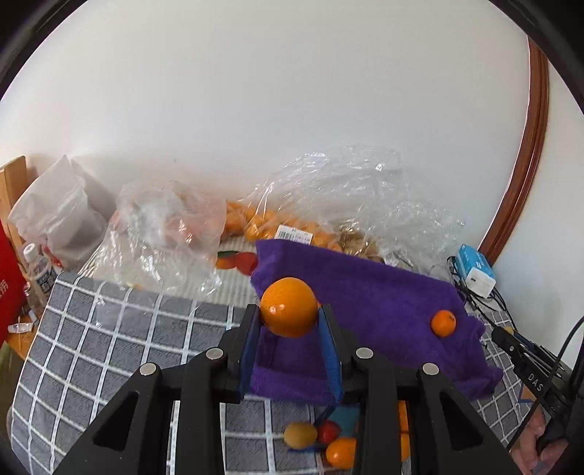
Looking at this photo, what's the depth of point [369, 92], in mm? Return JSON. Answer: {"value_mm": 310}
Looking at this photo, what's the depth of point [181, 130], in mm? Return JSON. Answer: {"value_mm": 333}
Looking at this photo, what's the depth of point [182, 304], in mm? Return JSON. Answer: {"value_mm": 228}
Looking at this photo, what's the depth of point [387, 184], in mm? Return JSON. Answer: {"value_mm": 388}
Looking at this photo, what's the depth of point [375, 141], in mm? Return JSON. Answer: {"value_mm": 365}
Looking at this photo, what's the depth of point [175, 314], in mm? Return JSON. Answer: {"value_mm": 218}
